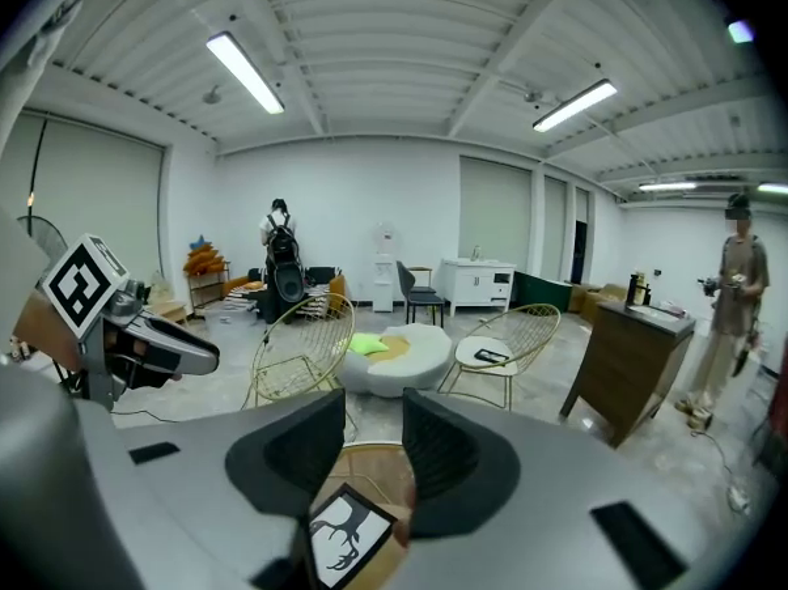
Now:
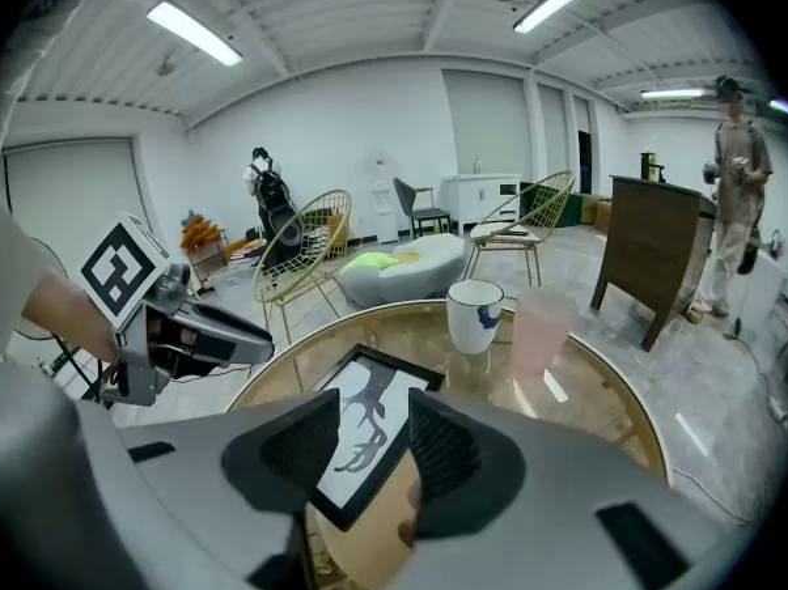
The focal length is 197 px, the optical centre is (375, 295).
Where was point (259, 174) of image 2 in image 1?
[275, 228]
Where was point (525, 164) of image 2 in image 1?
[522, 250]
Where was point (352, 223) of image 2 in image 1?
[352, 288]
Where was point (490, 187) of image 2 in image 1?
[485, 275]
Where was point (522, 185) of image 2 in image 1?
[516, 274]
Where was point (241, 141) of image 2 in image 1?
[266, 183]
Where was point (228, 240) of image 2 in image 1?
[230, 274]
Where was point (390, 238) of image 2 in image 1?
[385, 308]
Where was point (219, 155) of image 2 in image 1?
[241, 190]
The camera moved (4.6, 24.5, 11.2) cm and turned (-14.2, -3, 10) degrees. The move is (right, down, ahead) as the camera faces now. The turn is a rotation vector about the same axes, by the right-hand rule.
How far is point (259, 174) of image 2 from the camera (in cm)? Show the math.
Same point in image 1: (275, 228)
Lens distortion: too large to triangulate
Depth ≈ 168.8 cm
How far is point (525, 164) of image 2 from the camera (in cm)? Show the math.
Same point in image 1: (522, 250)
Lens distortion: too large to triangulate
Depth ≈ 246.4 cm
